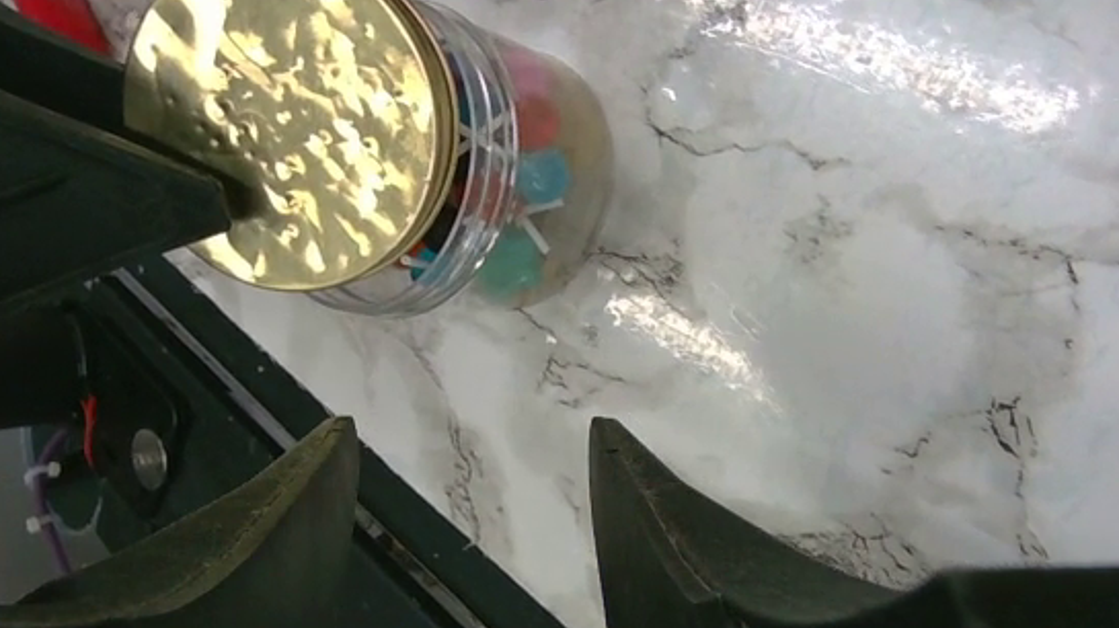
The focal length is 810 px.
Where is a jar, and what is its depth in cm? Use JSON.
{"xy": [423, 161], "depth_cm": 16.8}
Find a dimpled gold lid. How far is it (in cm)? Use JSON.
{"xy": [282, 68], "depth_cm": 17.8}
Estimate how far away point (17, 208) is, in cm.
17.5
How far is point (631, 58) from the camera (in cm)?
22.7
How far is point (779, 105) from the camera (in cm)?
20.3
